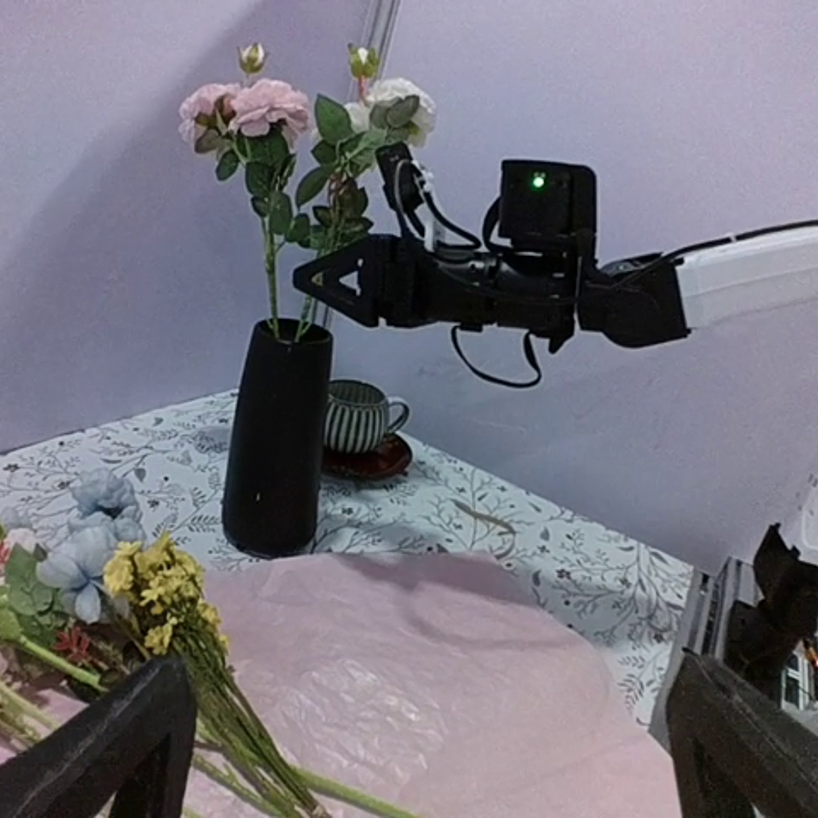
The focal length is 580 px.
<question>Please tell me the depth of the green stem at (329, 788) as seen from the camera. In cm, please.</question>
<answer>30.7 cm</answer>
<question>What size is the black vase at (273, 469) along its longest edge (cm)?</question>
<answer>22.3 cm</answer>
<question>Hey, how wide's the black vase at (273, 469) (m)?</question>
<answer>0.080 m</answer>
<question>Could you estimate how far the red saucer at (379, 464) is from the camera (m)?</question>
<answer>0.722 m</answer>
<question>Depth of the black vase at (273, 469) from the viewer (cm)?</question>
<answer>49.8 cm</answer>
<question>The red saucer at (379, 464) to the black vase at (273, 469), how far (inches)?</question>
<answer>9.3 in</answer>
